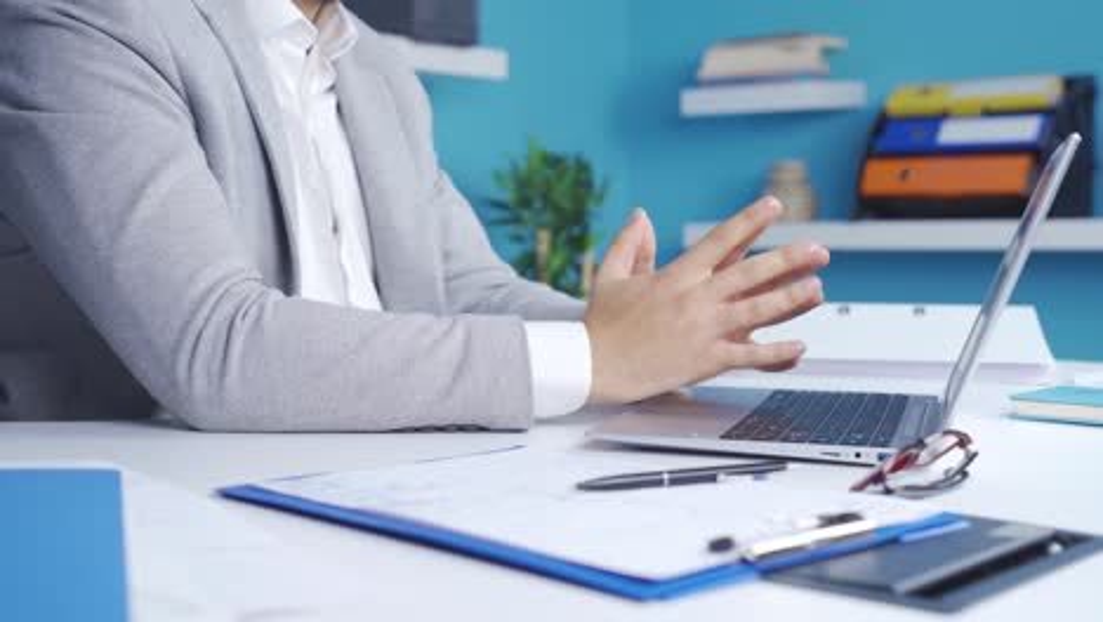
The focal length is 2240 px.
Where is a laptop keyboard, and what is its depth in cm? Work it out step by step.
Pixel: (823, 418)
Endpoints: (722, 434), (901, 415)
Apparent size = √((901 - 722)² + (434 - 415)²) = 180 px
True size ≈ 12.2 cm
Depth = focal length · true size / apparent size = 2240 · 12.2 / 180 = 151.8 cm
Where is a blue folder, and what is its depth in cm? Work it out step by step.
Pixel: (559, 564)
Endpoints: (220, 493), (955, 521)
Apparent size = √((955 - 220)² + (521 - 493)²) = 736 px
True size ≈ 35.4 cm
Depth = focal length · true size / apparent size = 2240 · 35.4 / 736 = 107.7 cm
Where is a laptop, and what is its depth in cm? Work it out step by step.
Pixel: (833, 408)
Endpoints: (592, 437), (1078, 144)
Apparent size = √((1078 - 592)² + (437 - 144)²) = 567 px
True size ≈ 37.7 cm
Depth = focal length · true size / apparent size = 2240 · 37.7 / 567 = 148.9 cm
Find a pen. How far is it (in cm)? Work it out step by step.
Pixel: (682, 477)
Endpoints: (578, 486), (786, 465)
Apparent size = √((786 - 578)² + (486 - 465)²) = 209 px
True size ≈ 11.6 cm
Depth = focal length · true size / apparent size = 2240 · 11.6 / 209 = 124.3 cm
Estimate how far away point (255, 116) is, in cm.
170.7
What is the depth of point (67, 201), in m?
1.538
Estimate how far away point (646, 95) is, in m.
4.458
